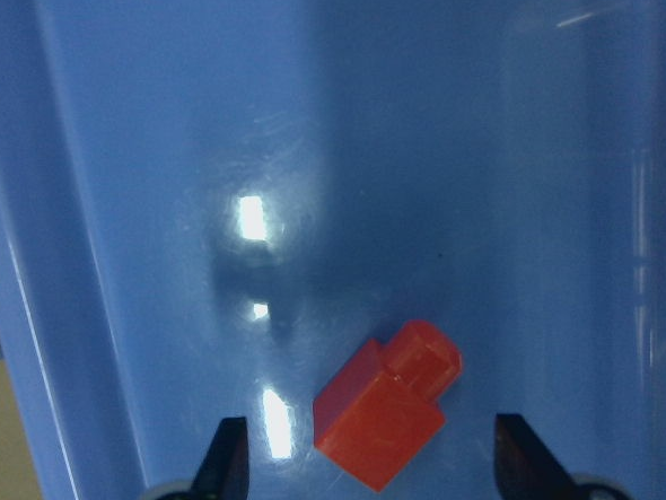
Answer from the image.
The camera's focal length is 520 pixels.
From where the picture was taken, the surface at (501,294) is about twenty-one centimetres away.
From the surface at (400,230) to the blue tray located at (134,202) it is ten centimetres.
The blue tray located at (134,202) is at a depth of twenty centimetres.
